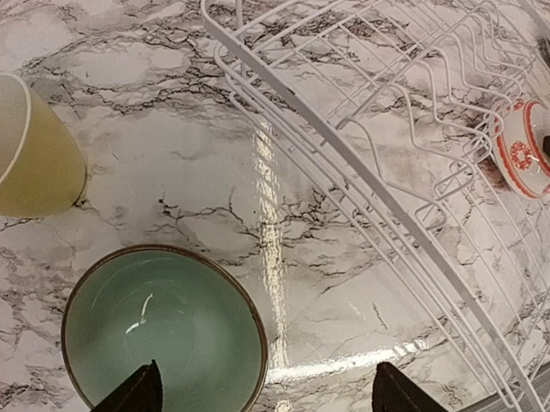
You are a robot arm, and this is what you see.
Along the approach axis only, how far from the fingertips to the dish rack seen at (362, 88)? 22.1 centimetres
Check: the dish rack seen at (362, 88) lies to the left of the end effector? nope
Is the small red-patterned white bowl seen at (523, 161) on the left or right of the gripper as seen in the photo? right
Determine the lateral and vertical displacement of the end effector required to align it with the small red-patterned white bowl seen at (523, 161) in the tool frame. right by 23.6 centimetres, then up by 5.1 centimetres
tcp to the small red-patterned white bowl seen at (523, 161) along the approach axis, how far 15.2 centimetres
